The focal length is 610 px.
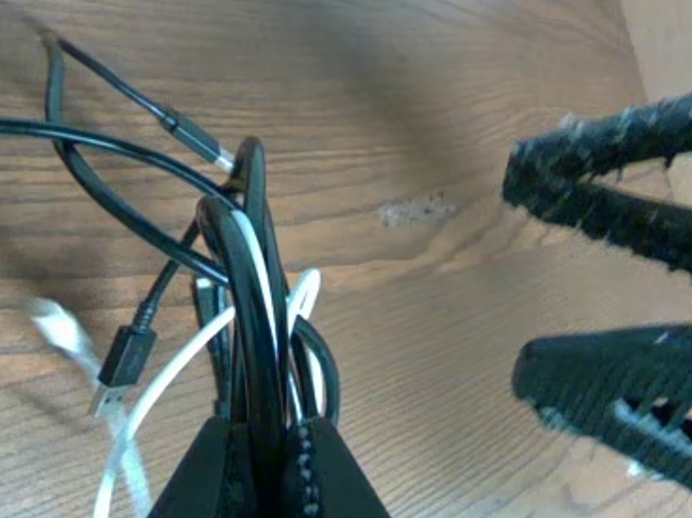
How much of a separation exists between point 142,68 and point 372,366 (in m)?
0.211

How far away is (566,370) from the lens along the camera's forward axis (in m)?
0.101

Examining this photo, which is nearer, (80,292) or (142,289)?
(80,292)

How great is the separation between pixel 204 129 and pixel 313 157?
77 millimetres

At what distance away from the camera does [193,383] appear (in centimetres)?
28.2

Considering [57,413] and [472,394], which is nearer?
[57,413]

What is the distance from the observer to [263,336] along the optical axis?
86 mm

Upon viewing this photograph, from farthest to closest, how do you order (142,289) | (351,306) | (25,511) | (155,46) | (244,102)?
(351,306) > (244,102) > (155,46) > (142,289) > (25,511)

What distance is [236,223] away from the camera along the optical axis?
0.311 ft

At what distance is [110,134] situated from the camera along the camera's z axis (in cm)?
27.1

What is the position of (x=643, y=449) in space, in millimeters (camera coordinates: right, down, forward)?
(48, 31, 106)

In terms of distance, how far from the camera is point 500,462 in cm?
44.4

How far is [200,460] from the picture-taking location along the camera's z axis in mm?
76

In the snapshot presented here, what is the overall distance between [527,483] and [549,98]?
350mm

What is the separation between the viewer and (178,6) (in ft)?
1.019

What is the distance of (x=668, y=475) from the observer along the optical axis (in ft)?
0.354

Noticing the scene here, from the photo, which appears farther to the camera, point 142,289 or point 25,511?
point 142,289

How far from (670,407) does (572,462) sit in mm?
452

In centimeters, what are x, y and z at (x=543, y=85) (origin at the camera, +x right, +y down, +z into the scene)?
(18.5, -16.5, 60.0)

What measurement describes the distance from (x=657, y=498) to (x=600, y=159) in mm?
581

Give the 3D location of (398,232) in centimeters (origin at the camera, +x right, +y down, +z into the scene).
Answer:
(3.3, -1.8, 40.9)

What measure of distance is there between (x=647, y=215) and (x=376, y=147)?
273mm

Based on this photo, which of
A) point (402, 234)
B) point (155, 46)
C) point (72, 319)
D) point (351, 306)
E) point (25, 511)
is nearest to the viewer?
point (25, 511)
